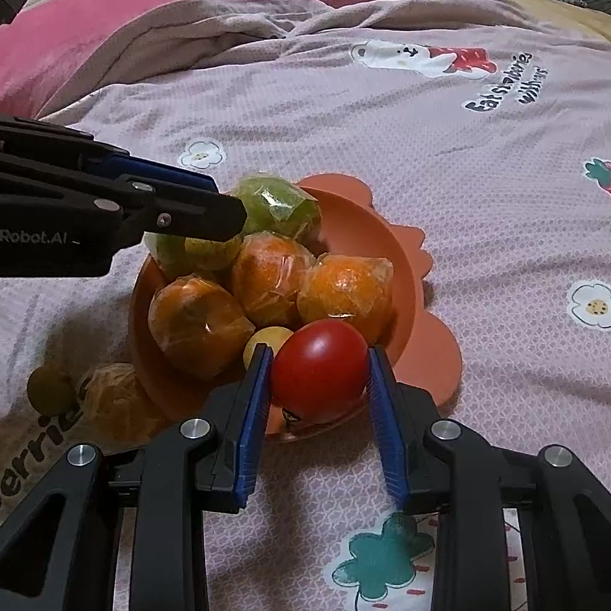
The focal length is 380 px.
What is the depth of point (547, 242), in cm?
18.3
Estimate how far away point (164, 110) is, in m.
0.300
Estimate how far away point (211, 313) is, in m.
0.147
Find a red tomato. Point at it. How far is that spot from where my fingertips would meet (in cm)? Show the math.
Where the fingertips would meet: pixel (321, 367), depth ~ 12.9 cm
Red tomato: pixel (319, 369), depth ~ 10.4 cm
Forward = object depth - fingertip depth = 10.4 - 12.9 = -2.5 cm
Right of the fingertips ~ -0.1 cm
Down from the fingertips ~ -0.7 cm
Distance = sqrt(forward**2 + right**2 + down**2) = sqrt((-2.5)**2 + (-0.1)**2 + (-0.7)**2) = 2.6 cm
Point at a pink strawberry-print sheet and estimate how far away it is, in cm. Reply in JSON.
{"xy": [509, 163], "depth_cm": 23.6}
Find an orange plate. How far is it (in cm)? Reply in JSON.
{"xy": [403, 258], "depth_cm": 17.2}
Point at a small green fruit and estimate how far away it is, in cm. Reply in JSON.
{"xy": [50, 389], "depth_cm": 14.4}
